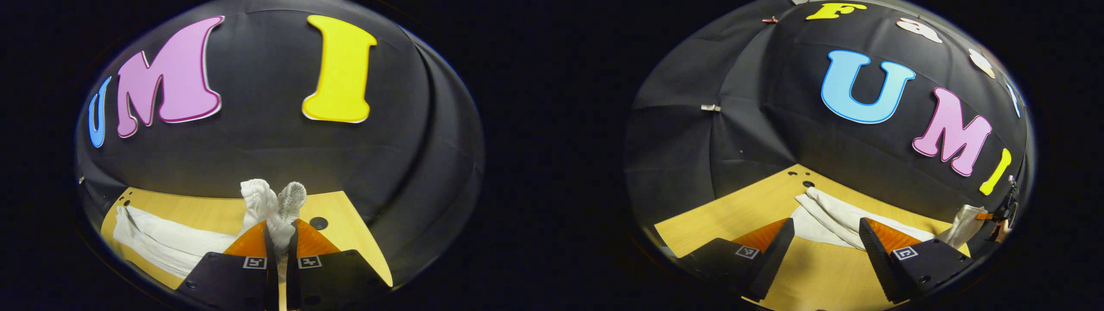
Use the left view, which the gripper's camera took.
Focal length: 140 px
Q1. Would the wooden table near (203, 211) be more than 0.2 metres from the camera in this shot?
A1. yes

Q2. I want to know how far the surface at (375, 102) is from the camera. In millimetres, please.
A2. 269

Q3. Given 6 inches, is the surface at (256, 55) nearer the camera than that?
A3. no

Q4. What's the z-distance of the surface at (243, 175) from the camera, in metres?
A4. 0.382

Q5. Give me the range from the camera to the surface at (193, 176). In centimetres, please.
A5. 36.7

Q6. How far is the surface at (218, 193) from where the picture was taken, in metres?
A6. 0.425

